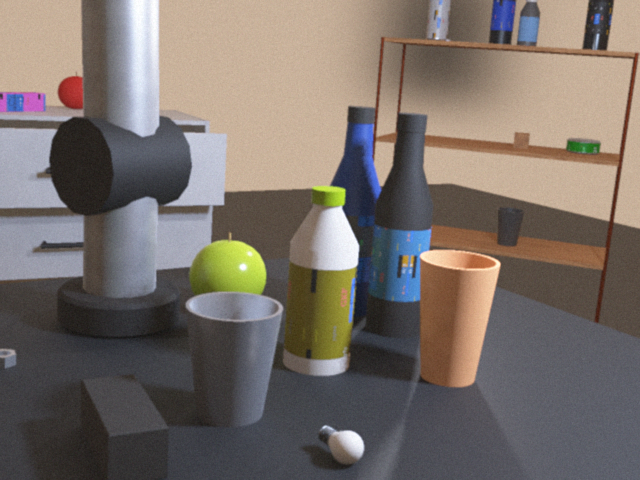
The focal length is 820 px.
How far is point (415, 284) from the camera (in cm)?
85.2
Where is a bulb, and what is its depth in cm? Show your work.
Location: (342, 444)
Edge pixels: (332, 452), (351, 432)
Apparent size = √((351 − 332)² + (452 − 432)²) = 28 px
Real size ≈ 2.0 cm
Depth = focal length × real size ÷ apparent size = 820 × 2.0 ÷ 28 = 58.6 cm
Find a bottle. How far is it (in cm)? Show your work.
Location: (400, 236)
Edge pixels: (392, 337), (412, 113)
Apparent size = √((412 − 392)² + (337 − 113)²) = 225 px
Real size ≈ 23.2 cm
Depth = focal length × real size ÷ apparent size = 820 × 23.2 ÷ 225 = 84.6 cm
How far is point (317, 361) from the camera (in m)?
0.741
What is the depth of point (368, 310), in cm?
87.6
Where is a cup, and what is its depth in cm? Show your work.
Location: (232, 354)
Edge pixels: (234, 292), (234, 426)
Apparent size = 426 − 292 = 134 px
Real size ≈ 10.8 cm
Depth = focal length × real size ÷ apparent size = 820 × 10.8 ÷ 134 = 66.1 cm
